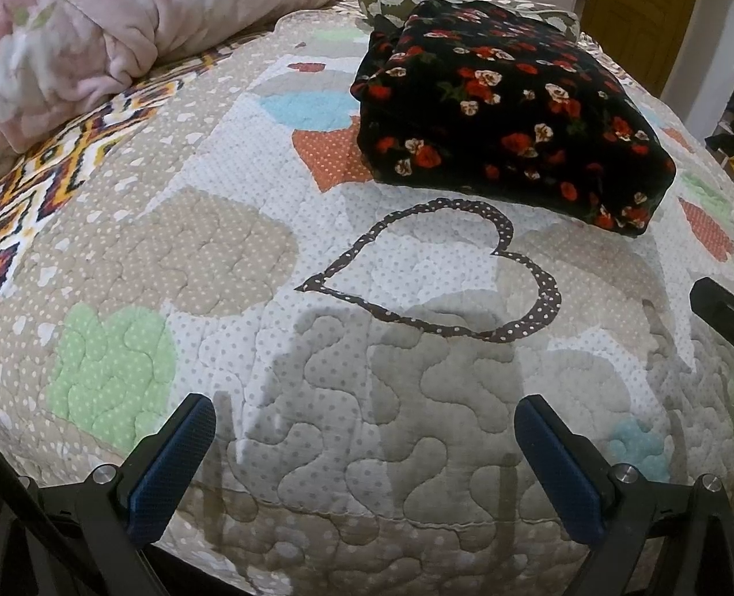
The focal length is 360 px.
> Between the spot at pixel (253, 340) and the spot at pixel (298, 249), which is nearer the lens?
spot at pixel (253, 340)
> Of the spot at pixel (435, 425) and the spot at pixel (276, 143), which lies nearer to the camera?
spot at pixel (435, 425)
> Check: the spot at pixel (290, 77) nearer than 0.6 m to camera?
Yes.
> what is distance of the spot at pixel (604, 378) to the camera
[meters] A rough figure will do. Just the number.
0.14
